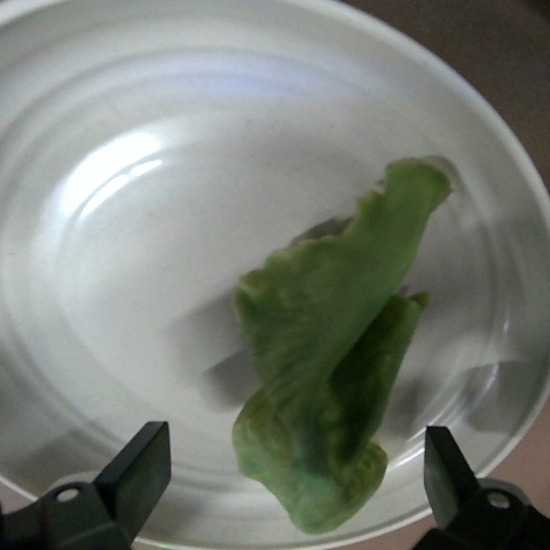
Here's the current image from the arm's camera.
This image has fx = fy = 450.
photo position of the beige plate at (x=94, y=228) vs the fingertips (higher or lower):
higher
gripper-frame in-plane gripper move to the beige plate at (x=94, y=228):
5.8 centimetres left, then 8.0 centimetres up
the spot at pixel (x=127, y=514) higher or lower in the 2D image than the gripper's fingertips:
lower
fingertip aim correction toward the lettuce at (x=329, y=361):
1.1 centimetres right, then 4.5 centimetres up
